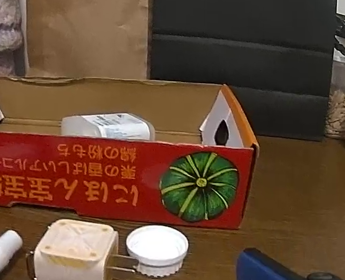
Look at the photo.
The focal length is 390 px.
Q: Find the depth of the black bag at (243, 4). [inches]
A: 19.7 inches
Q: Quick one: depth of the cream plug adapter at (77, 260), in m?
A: 0.207 metres
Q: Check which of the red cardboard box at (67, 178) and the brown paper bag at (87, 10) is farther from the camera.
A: the brown paper bag
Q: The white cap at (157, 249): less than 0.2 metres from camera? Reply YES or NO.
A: NO
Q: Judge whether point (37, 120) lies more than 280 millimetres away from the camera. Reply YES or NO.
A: YES
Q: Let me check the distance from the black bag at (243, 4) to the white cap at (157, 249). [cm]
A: 37.1 centimetres
